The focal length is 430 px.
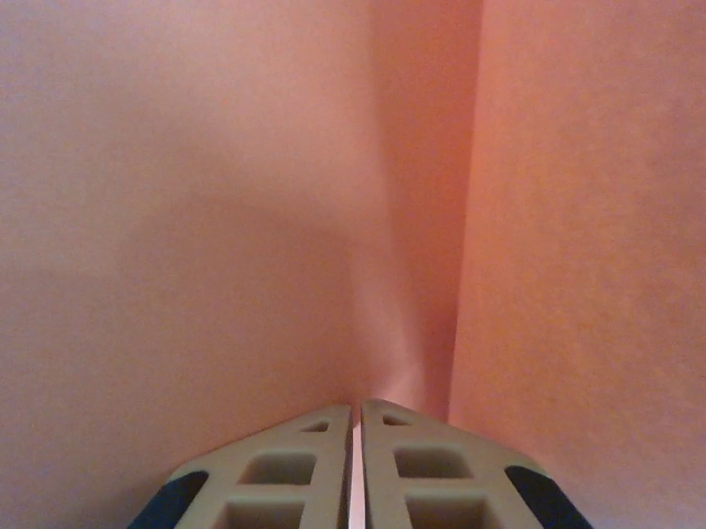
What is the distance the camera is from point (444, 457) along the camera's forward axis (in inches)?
2.83

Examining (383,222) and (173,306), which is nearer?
(173,306)

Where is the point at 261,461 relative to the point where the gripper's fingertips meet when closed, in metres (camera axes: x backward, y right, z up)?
(0.023, -0.015, 0.001)

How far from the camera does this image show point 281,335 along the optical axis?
0.240 feet

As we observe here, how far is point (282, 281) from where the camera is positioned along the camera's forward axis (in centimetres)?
7.0

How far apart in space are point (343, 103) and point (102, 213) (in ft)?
0.12

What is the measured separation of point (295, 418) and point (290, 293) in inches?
1.07

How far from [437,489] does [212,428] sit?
1.39 inches

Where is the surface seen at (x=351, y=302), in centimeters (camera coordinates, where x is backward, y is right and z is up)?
(-8.1, 0.1, -0.8)

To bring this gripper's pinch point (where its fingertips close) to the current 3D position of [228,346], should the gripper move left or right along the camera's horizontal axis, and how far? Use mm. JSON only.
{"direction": "left", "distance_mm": 20}

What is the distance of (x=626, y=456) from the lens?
2.40 inches

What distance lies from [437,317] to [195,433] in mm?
58

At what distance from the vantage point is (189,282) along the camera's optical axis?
0.06 m

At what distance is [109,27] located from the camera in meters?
0.04

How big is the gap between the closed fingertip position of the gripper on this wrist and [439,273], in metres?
0.04

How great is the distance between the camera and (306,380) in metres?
0.08

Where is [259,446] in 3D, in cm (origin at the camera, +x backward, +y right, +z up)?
(-7.2, -1.5, -3.1)

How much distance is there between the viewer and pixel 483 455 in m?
0.07

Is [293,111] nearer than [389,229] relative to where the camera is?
Yes

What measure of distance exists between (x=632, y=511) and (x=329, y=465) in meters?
0.04

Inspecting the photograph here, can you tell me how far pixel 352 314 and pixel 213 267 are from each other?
0.03 m

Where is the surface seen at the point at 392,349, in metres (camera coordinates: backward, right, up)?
(-0.093, 0.009, -0.019)

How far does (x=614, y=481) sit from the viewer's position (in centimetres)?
6.4
